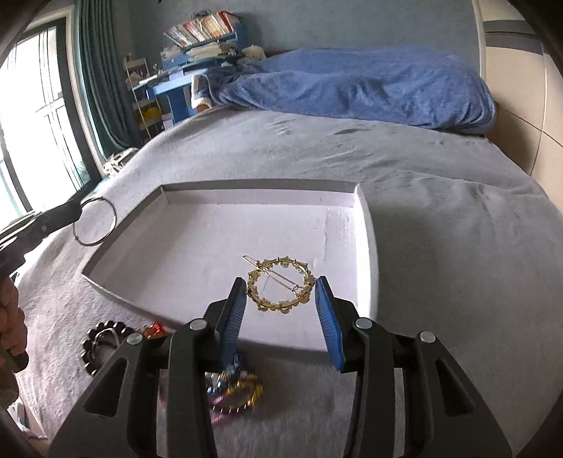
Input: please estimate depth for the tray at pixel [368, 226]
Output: 185 mm
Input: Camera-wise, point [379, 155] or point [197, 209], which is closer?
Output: point [197, 209]
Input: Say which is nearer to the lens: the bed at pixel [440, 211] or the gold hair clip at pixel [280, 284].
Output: the gold hair clip
